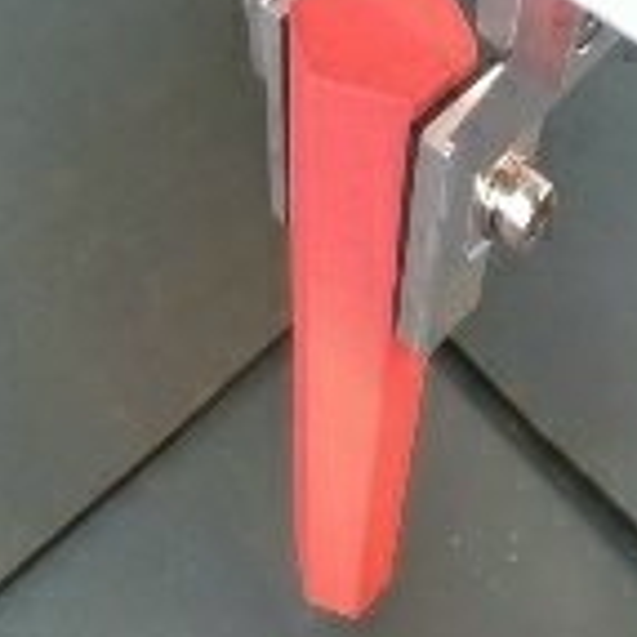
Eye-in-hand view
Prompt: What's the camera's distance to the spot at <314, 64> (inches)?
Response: 5.0

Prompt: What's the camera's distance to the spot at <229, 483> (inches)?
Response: 12.1

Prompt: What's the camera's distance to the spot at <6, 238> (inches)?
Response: 11.0

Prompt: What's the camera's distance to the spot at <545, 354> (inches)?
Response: 12.1

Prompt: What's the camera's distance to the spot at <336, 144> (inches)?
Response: 5.3

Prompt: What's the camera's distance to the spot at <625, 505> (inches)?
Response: 11.2

